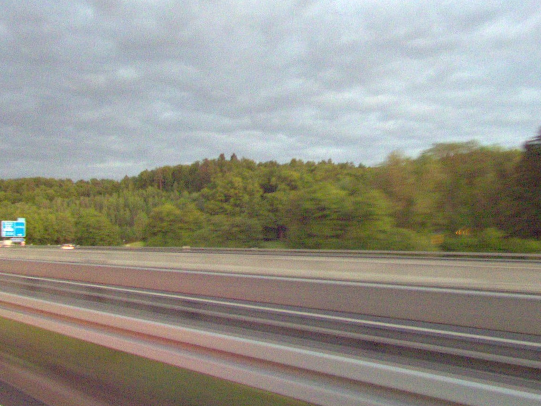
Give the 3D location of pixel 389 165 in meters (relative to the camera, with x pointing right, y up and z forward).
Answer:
(18.15, 5.45, 73.24)

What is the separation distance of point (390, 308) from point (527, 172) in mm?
73334

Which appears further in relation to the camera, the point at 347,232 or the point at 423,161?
the point at 423,161

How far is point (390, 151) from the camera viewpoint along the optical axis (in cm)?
7493

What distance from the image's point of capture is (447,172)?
77216 mm

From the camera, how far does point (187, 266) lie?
89.8ft

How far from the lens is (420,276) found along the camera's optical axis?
61.1ft

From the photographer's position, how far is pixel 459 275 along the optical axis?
17.7 m

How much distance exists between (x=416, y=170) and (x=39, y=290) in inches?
2881

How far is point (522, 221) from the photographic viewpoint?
233ft

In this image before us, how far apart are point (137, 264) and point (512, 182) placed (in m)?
67.3

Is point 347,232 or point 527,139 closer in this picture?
point 347,232

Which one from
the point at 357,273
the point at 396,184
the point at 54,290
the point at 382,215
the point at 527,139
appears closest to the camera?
the point at 54,290

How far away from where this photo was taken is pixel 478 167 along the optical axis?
75925mm

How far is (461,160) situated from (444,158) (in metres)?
2.89

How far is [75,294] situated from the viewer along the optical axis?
9843mm

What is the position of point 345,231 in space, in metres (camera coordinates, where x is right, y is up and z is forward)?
(10.19, -3.76, 64.88)

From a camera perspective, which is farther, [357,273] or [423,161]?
[423,161]

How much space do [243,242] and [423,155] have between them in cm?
3146

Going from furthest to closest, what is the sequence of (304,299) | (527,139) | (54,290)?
(527,139) → (304,299) → (54,290)

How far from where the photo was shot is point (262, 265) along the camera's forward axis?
937 inches

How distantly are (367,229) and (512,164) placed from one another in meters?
34.3

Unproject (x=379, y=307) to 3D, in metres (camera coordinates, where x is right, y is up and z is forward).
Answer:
(2.96, -2.77, 12.93)
